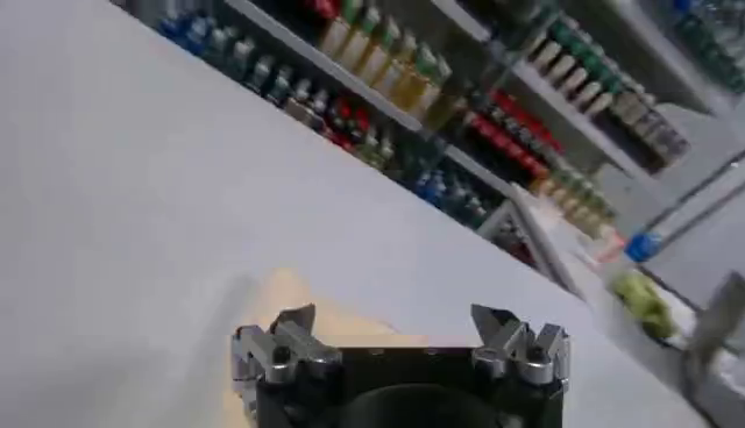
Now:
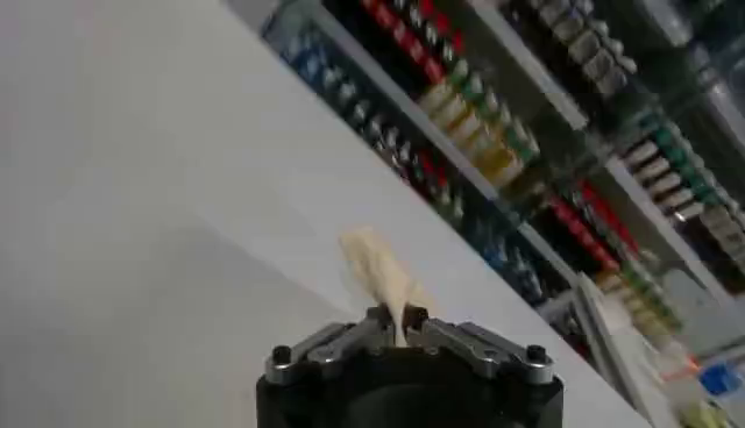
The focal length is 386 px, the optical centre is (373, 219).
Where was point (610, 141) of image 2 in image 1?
[514, 47]
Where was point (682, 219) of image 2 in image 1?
[596, 112]
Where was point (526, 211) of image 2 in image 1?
[450, 134]
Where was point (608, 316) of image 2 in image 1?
[541, 217]
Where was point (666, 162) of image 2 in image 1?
[571, 58]
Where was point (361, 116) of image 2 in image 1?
[265, 71]
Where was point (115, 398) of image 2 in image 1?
out of view
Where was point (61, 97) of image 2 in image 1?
out of view
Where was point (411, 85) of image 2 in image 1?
[308, 30]
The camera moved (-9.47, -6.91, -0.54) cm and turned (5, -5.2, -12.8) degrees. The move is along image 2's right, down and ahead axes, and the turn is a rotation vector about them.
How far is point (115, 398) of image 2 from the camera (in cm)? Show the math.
Same point in image 1: out of view, so can't triangulate
Depth ≈ 17.1 cm
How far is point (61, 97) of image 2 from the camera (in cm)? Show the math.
Same point in image 1: out of view, so can't triangulate
Depth ≈ 24.4 cm
